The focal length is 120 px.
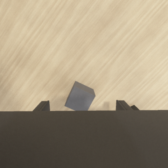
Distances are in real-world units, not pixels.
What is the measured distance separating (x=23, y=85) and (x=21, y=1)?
0.355 ft

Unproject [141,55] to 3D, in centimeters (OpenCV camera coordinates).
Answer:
(8.0, -3.9, 16.2)

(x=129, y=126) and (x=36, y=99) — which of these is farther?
(x=36, y=99)

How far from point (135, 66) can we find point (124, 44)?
0.036 metres

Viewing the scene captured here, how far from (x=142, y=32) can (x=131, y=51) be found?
1.08 inches

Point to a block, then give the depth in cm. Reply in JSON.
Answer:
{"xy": [80, 97], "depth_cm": 14.4}

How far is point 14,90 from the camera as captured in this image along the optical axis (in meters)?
0.171

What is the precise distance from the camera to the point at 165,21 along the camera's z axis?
151 millimetres

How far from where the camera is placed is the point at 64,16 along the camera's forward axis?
0.148 m

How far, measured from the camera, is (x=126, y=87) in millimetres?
173

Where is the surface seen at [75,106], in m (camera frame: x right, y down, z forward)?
(-0.010, 0.028, 0.147)

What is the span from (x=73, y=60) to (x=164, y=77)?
13.3 centimetres

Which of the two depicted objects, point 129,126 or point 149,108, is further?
point 149,108

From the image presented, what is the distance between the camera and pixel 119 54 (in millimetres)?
161

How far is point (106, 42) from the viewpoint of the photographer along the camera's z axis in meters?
0.157

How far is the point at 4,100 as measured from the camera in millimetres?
175

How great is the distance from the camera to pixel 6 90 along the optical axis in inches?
6.73
